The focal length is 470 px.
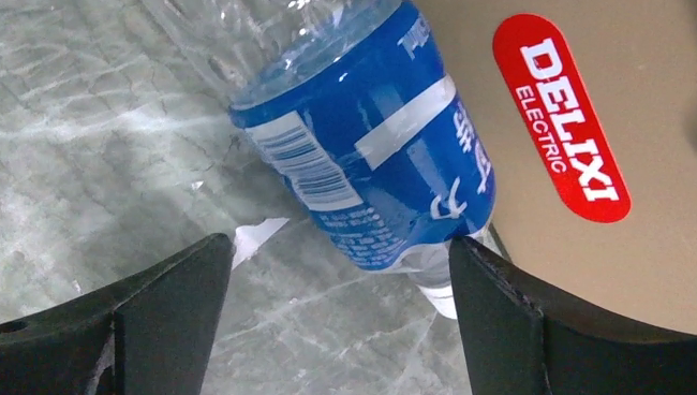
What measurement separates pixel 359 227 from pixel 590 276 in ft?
0.378

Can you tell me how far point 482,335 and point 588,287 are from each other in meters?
0.104

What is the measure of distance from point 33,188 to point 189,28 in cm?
6.6

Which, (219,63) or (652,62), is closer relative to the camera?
(652,62)

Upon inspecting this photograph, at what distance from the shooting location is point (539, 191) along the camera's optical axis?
0.176m

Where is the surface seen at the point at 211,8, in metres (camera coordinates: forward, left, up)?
(0.143, 0.042, 0.059)

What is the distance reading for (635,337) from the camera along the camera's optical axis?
65 millimetres

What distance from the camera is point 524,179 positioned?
17.8 cm

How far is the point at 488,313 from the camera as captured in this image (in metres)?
0.107

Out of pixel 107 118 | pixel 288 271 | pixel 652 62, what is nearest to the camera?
pixel 652 62

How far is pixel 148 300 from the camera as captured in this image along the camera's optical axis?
3.76 inches

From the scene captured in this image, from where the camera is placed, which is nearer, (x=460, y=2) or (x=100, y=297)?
(x=100, y=297)

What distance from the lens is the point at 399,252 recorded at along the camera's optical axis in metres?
0.129

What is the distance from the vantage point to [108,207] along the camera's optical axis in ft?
0.448

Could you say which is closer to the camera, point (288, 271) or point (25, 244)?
point (25, 244)

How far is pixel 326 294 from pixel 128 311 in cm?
9.5

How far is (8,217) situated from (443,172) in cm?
11.5

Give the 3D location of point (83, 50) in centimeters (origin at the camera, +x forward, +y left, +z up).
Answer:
(13.4, 7.7, 4.2)

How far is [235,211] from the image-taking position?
15.7 cm

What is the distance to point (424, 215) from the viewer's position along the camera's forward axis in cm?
12.2

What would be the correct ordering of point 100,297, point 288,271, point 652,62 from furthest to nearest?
point 288,271
point 652,62
point 100,297

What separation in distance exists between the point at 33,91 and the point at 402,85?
0.330 feet

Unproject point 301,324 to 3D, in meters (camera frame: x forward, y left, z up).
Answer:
(0.169, 0.017, -0.046)
